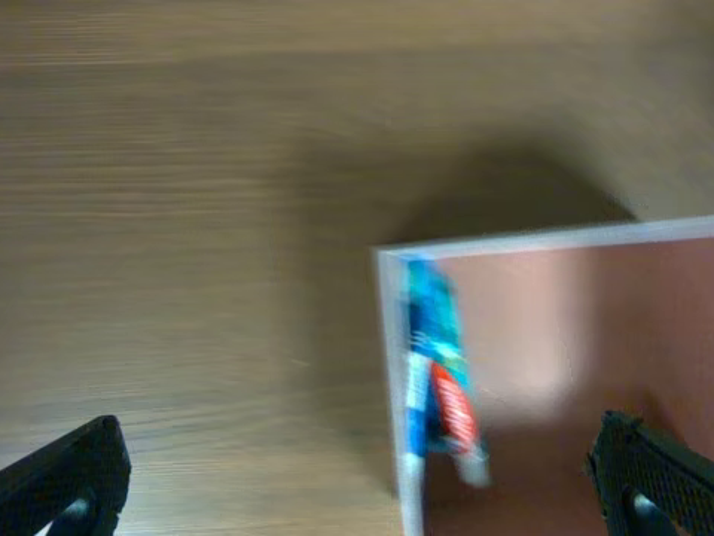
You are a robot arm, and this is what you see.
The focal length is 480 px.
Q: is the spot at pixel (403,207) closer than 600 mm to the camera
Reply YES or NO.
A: YES.
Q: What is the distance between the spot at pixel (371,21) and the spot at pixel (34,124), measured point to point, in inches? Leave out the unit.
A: 9.4
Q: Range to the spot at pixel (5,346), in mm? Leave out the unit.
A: 340
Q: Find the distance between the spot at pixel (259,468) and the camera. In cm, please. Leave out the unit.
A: 34.9
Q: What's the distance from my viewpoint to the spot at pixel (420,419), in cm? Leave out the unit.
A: 33.4
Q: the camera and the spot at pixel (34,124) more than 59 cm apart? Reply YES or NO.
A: NO.
